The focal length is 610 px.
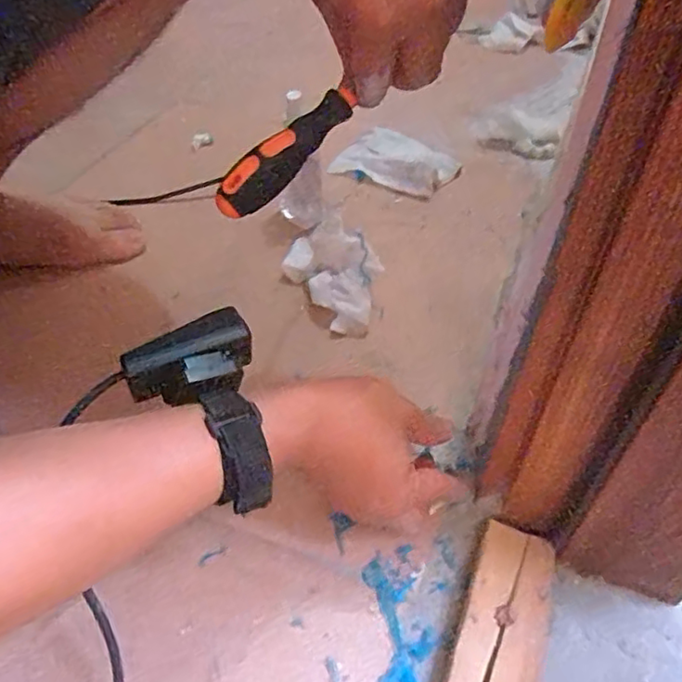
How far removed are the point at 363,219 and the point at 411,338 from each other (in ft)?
0.57

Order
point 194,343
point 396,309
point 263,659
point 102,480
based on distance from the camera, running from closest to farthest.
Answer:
point 102,480, point 194,343, point 263,659, point 396,309

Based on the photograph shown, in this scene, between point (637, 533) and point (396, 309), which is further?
point (396, 309)

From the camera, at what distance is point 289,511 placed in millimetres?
420

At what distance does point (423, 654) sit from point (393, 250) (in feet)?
1.20

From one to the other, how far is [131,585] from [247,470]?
5.77 inches

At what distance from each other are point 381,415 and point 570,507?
128 millimetres

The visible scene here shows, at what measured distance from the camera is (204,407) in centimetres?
31.1

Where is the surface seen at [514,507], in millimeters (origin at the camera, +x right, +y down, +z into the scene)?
(112, 106, 394)

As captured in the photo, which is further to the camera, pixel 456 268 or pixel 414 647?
pixel 456 268

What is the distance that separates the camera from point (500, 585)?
378 mm

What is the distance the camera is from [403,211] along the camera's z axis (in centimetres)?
65.3

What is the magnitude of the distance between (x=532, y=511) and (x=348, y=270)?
258 mm

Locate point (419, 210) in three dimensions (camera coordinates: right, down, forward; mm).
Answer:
(87, -144, 655)

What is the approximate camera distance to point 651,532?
34.1 centimetres

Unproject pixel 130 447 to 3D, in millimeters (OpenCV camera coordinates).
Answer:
(-95, 47, 280)

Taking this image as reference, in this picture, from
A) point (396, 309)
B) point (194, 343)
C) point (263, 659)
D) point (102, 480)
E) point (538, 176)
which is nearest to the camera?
point (102, 480)

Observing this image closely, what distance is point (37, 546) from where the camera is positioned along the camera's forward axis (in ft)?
0.81

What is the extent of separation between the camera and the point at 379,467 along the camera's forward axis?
1.112 ft

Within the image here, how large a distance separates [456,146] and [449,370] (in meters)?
0.36

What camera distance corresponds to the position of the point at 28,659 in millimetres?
361

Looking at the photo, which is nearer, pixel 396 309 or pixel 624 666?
pixel 624 666

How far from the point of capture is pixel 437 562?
0.41 meters
